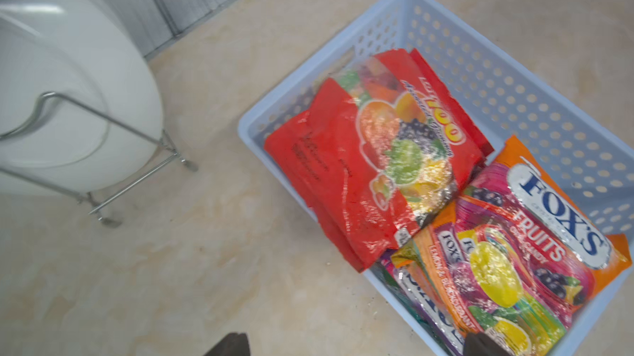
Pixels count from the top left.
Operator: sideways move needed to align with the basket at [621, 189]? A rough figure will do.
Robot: right by 0.28 m
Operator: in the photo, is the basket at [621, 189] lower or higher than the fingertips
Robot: higher
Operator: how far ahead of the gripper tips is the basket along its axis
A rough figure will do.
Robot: 0.16 m
